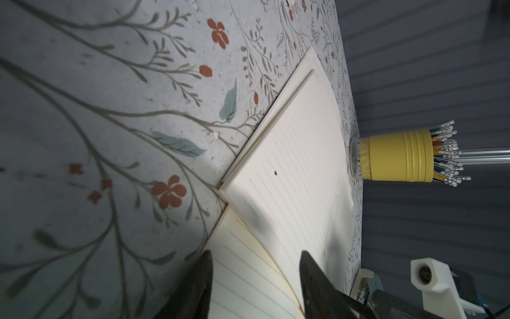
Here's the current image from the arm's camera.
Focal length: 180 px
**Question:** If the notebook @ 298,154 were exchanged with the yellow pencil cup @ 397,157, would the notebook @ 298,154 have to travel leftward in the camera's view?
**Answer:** no

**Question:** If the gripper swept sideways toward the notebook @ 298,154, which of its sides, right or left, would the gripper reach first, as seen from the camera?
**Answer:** left

